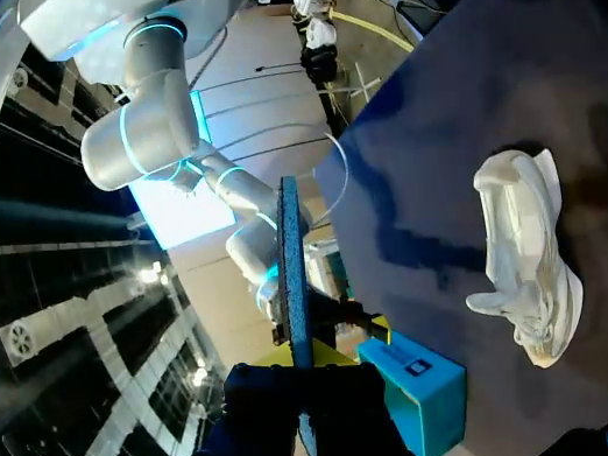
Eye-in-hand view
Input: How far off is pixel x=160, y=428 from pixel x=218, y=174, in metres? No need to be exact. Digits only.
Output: 6.07
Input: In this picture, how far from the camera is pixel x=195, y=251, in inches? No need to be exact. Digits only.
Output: 83
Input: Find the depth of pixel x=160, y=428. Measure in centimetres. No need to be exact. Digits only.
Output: 335
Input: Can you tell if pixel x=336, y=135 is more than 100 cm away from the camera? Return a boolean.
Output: true
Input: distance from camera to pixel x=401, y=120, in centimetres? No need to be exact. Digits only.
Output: 44
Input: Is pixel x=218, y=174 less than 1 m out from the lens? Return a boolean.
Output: true
